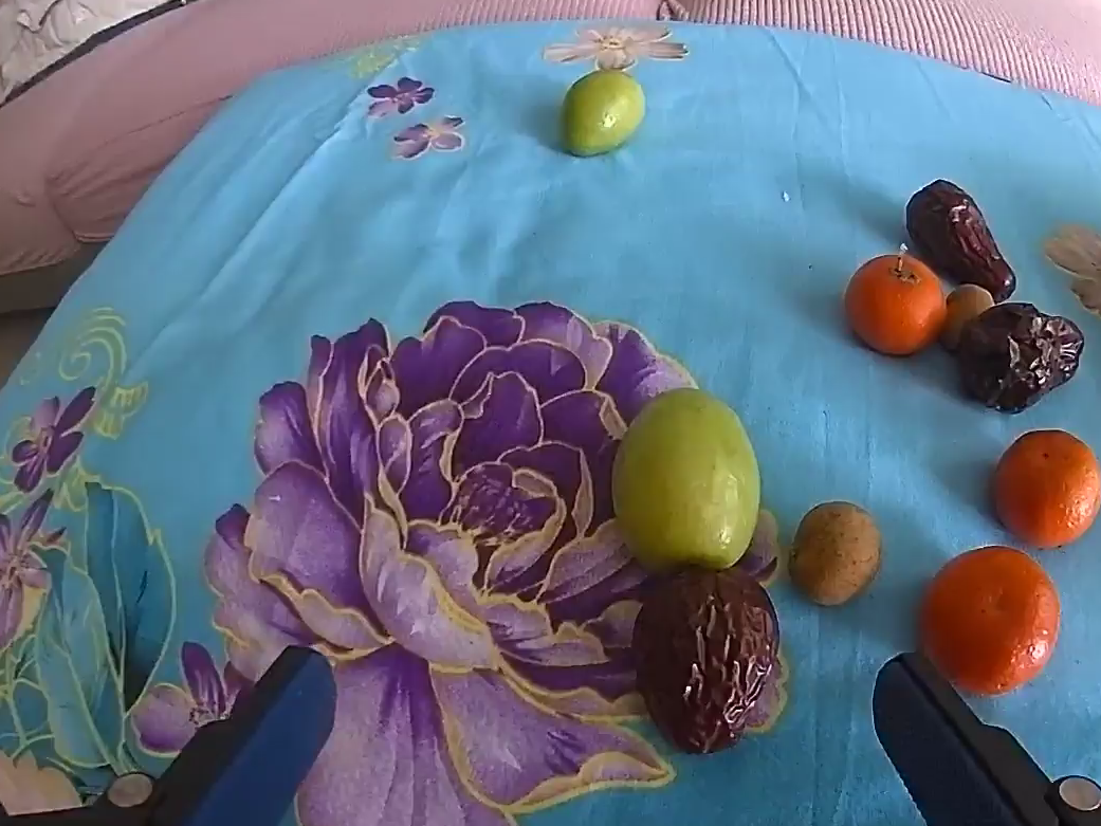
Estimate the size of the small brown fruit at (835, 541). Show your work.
Real size: about 2.7 cm
Endpoints: (835, 501), (835, 606)
Size in the image = 606 - 501 = 105 px
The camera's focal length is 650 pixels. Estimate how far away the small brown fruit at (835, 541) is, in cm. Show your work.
Depth = focal length * real size / size in the image = 650 * 2.7 / 105 = 16.7 cm
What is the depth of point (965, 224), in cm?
21.2
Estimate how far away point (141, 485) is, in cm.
19.6
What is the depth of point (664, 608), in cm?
14.6
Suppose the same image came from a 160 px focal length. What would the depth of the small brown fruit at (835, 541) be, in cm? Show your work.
Depth = focal length * real size / size in the image = 160 * 2.7 / 105 = 4.1 cm
